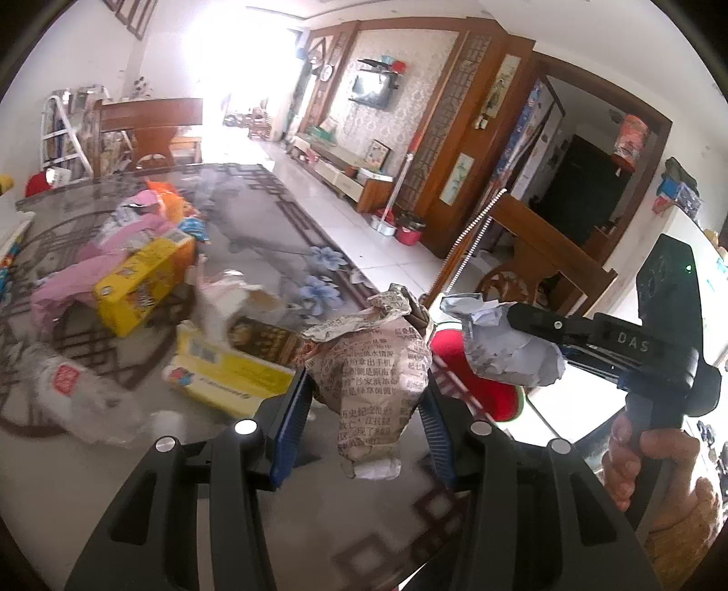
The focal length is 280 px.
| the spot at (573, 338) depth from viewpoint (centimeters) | 13.7 |
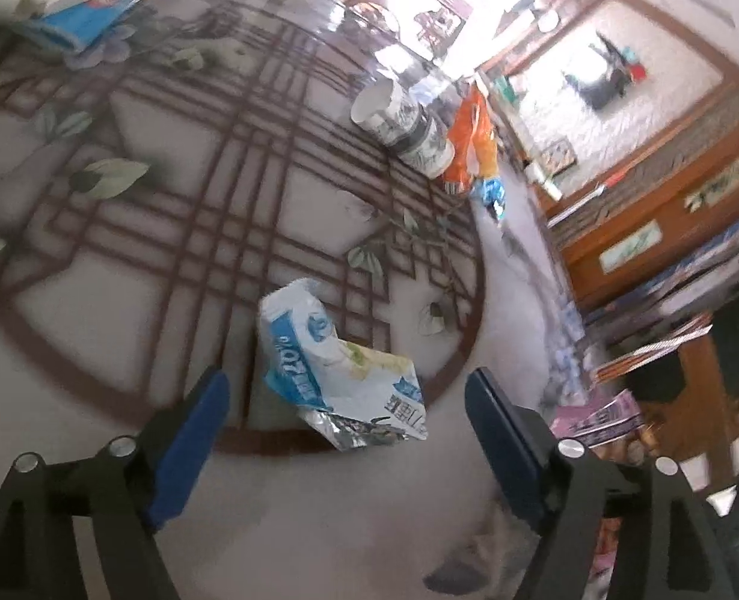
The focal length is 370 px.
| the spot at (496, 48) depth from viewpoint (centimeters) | 350.9 |
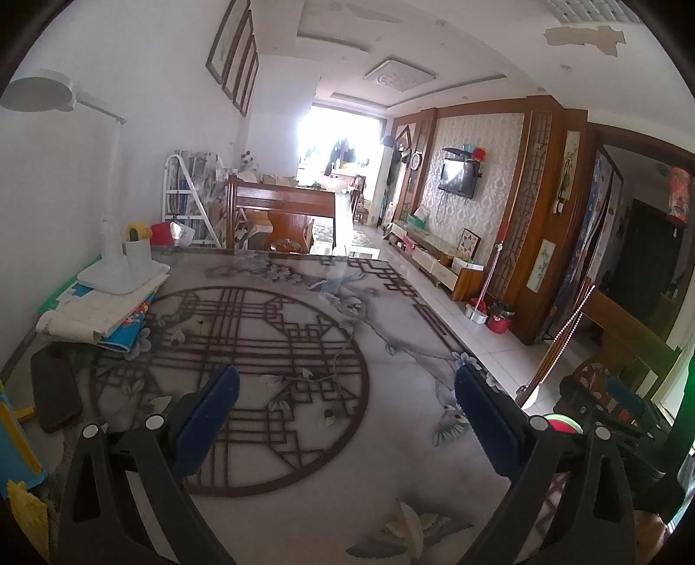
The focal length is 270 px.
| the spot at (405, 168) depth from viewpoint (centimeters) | 420.4 |
